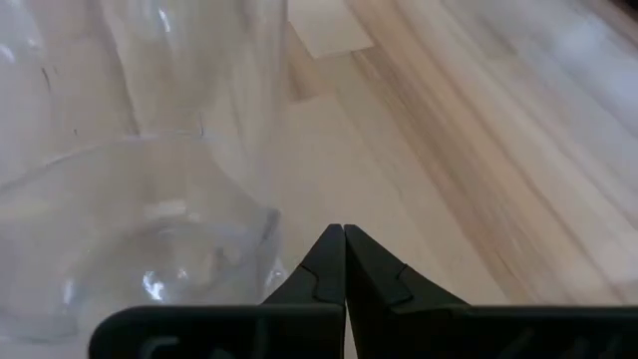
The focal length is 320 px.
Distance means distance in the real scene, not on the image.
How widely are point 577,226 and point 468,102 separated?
0.271 feet

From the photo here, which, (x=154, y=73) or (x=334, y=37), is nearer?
(x=154, y=73)

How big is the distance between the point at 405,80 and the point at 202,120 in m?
0.111

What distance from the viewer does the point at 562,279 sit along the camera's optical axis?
0.140 m

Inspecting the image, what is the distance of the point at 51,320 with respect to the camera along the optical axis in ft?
0.328

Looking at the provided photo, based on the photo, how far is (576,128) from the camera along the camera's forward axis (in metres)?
0.189

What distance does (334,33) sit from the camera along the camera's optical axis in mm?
191

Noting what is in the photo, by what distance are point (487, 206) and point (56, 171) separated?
0.181 meters

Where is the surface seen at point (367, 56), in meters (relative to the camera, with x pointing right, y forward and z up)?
(0.029, 0.186, 0.072)

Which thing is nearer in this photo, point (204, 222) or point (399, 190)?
point (204, 222)

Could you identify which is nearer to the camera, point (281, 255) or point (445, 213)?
point (281, 255)

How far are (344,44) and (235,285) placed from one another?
5.66 inches

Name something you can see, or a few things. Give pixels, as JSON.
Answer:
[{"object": "glass", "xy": [131, 239]}]

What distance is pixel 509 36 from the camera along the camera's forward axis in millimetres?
222

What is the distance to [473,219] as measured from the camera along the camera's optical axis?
0.146 m

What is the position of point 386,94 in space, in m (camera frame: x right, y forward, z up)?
(0.037, 0.174, 0.047)

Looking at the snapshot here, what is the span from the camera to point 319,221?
133 mm

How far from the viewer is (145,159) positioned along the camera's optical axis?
0.129 metres
